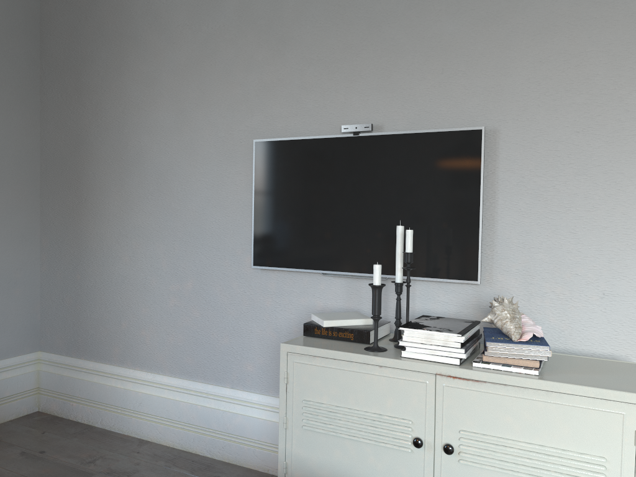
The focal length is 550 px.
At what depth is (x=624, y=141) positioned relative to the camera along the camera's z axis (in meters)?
1.93

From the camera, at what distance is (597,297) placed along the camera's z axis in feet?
6.51

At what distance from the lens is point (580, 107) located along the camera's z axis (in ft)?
6.54

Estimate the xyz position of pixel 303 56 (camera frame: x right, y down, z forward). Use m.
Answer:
(-0.07, -0.81, 2.51)

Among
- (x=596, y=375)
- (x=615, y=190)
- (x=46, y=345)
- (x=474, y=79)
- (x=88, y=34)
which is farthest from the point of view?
(x=46, y=345)

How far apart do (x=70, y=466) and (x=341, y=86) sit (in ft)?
7.19

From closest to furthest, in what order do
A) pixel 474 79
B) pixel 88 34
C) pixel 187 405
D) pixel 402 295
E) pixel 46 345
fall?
pixel 474 79 < pixel 402 295 < pixel 187 405 < pixel 88 34 < pixel 46 345

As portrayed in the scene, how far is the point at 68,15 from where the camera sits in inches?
127

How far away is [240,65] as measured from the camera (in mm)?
2668

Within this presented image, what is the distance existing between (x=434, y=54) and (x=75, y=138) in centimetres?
213

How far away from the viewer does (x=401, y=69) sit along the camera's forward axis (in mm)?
2299

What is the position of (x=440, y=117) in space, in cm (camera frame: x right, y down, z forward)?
(50, -47, 223)

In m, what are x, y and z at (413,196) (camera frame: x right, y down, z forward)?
(0.39, -0.16, 2.25)

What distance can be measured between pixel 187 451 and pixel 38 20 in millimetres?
2659

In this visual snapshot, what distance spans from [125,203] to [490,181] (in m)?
1.95

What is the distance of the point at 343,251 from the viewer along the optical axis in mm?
2398

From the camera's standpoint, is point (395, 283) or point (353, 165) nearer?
point (395, 283)

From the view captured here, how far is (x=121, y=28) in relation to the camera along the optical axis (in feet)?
9.92

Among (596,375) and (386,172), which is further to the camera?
(386,172)

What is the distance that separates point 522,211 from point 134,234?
201 centimetres

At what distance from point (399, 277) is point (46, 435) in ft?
7.26

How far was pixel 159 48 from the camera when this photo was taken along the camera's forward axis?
2903 millimetres
